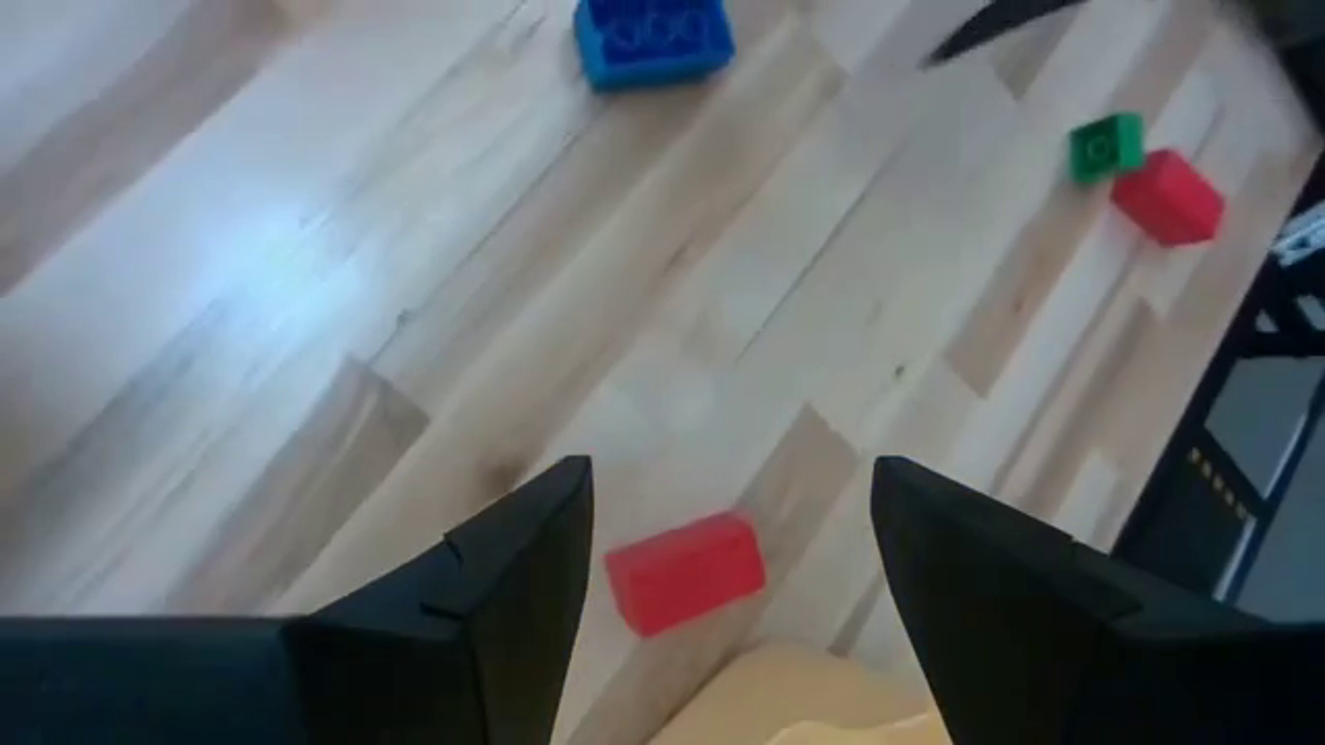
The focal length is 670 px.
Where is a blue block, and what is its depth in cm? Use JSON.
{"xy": [655, 42], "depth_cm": 28.2}
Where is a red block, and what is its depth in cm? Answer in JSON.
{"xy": [688, 570], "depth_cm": 28.0}
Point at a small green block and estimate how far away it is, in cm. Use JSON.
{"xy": [1110, 137], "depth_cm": 38.7}
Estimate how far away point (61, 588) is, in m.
0.227
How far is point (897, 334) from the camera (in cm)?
35.6
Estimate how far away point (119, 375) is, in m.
0.232
